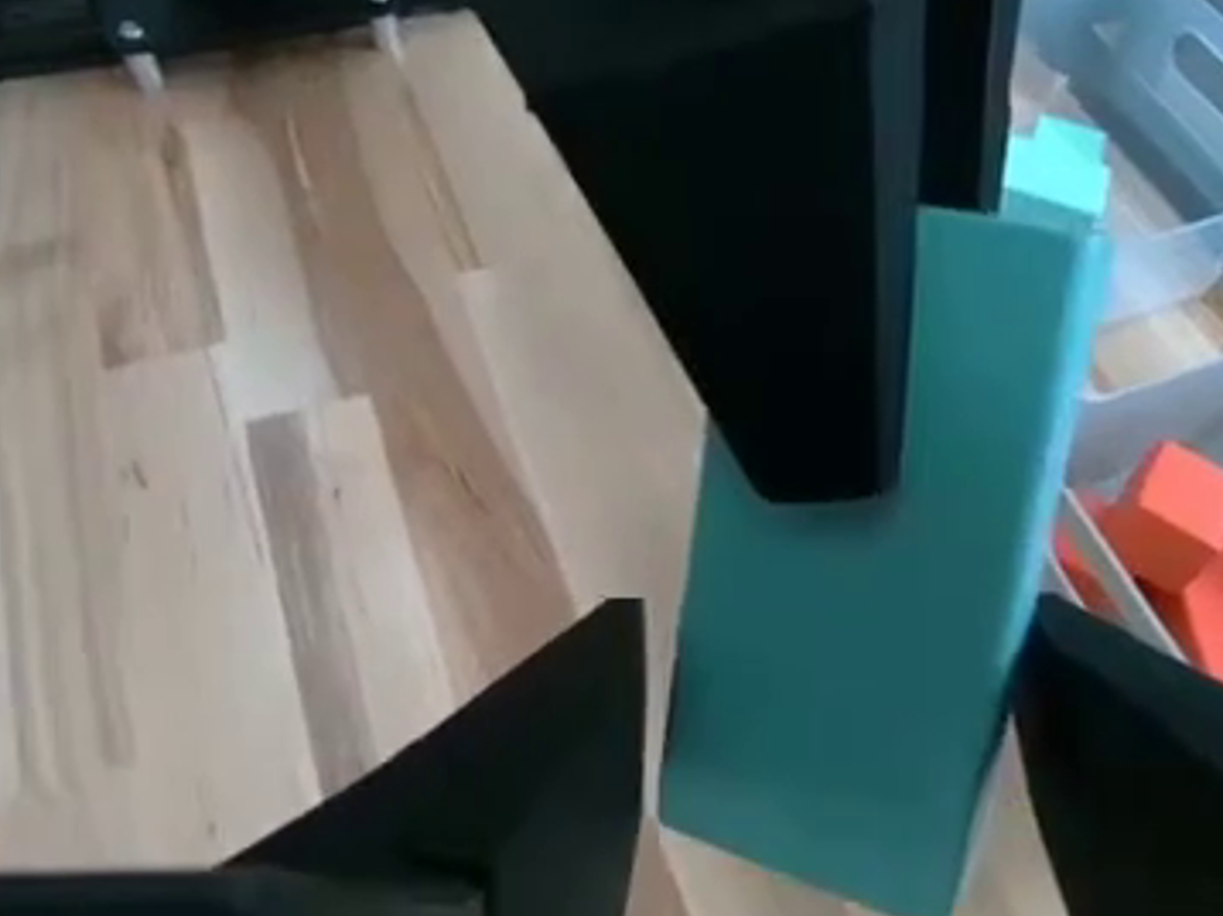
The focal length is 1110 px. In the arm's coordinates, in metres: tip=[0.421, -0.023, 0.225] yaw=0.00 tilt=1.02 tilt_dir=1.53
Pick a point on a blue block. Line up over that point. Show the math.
Blue block: at (855, 599)
Where the gripper would land: (841, 638)
Offset right in the picture ~ -0.001 m
Offset up in the picture ~ -0.004 m
Picture right, in the arm's axes = (cos(yaw), sin(yaw)) = (cos(0.00), sin(0.00)) = (1.000, 0.000)
Picture up, in the arm's axes = (-sin(yaw), cos(yaw)) = (0.000, 1.000)
Move = offset right * picture right + offset up * picture up = -0.001 * (1.000, 0.000) + (-0.004) * (0.000, 1.000) = (-0.001, -0.004) m
Target = tip + move = (0.421, -0.023) + (-0.001, -0.004) = (0.420, -0.027) m
Distance to move = sqrt((-0.001)**2 + (-0.004)**2) = 0.004 m
Already lined up (within 0.02 m)? 0.004 < 0.02, so yes
